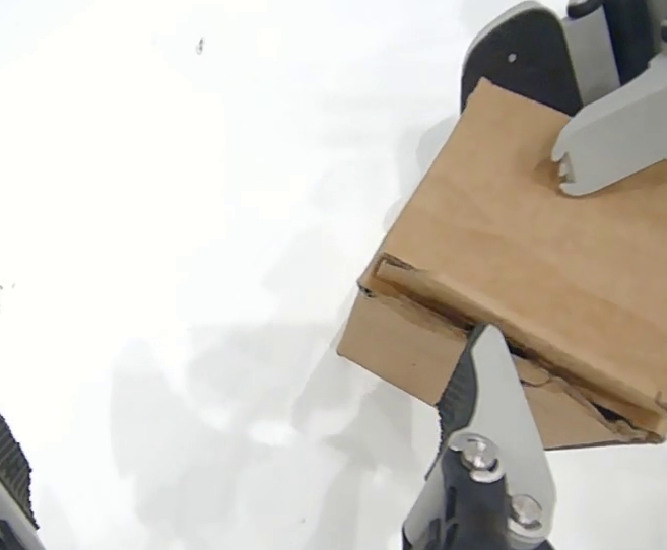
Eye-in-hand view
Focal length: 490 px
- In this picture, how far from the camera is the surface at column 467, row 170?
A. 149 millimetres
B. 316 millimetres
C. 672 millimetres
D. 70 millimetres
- A
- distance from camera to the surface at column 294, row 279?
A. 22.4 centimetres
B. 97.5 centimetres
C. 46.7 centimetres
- A
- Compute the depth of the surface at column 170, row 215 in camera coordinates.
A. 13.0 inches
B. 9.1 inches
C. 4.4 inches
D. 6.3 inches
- B
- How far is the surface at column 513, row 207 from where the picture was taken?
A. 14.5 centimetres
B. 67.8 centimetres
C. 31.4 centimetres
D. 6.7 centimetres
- A
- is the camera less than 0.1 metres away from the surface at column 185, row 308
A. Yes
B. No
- B
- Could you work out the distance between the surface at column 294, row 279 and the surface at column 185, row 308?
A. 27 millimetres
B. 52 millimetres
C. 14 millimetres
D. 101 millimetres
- B
